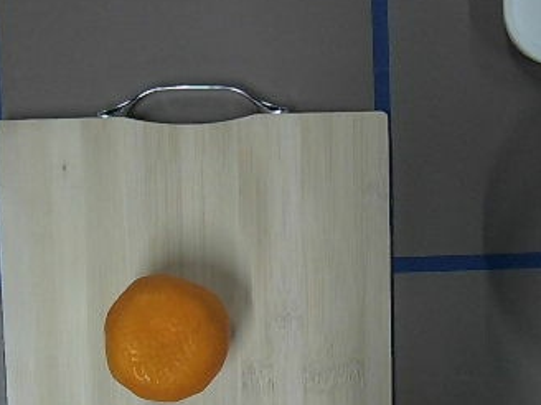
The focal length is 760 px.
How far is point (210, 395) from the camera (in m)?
0.48
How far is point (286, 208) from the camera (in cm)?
47.1
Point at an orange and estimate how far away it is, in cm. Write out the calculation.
Position in the image: (167, 339)
Opposite edges: (136, 396), (193, 282)
Apparent span = √((193 - 136)² + (396 - 282)²) = 127 px
Actual span ≈ 7.0 cm
Depth = focal length × actual span / apparent span = 760 × 7.0 / 127 = 41.9 cm
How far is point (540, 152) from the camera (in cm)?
47.5
